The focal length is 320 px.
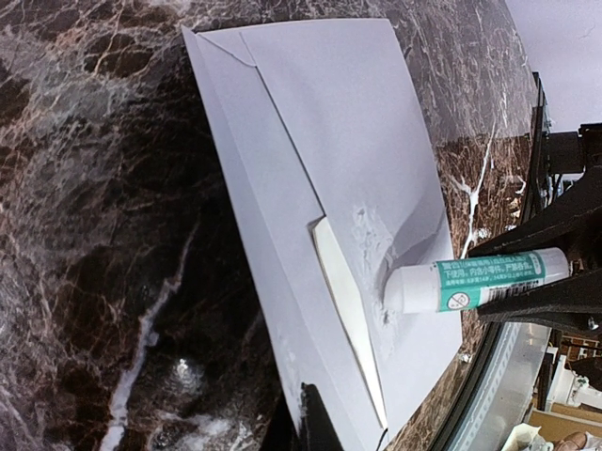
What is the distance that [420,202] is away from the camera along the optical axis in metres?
0.158

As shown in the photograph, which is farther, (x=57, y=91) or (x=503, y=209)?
(x=503, y=209)

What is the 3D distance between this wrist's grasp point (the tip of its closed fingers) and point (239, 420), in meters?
0.027

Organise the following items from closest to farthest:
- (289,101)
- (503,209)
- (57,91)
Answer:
(57,91), (289,101), (503,209)

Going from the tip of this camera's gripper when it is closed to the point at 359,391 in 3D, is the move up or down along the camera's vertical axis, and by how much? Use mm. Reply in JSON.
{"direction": "down", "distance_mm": 23}

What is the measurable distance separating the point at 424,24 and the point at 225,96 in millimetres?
159

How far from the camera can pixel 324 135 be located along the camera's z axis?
0.381 feet

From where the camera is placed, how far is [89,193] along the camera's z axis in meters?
0.072

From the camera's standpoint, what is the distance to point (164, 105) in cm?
8.2

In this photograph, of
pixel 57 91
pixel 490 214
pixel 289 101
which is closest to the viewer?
pixel 57 91

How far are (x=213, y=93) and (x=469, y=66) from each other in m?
0.225

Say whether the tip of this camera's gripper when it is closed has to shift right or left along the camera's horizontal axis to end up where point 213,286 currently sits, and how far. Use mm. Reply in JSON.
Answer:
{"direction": "left", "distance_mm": 26}

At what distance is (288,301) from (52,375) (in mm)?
80

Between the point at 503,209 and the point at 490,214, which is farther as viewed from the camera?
the point at 503,209

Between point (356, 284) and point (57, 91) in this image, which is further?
point (356, 284)

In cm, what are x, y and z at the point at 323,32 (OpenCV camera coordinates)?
(1.2, -8.0, 11.5)

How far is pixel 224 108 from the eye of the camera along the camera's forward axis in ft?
0.303

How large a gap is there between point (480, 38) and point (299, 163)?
0.268 metres

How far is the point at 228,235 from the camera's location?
0.097 m

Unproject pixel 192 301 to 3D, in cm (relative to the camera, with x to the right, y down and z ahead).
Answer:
(-3.0, 2.2, 9.0)

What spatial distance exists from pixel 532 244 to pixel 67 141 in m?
0.171

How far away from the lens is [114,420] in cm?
7.4

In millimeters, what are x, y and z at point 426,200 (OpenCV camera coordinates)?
(71, -14, 161)

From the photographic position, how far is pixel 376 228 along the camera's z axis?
5.33 inches

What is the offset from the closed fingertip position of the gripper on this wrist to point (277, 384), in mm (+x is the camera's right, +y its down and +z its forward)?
(-8, 4, 17)

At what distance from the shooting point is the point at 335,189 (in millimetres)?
120
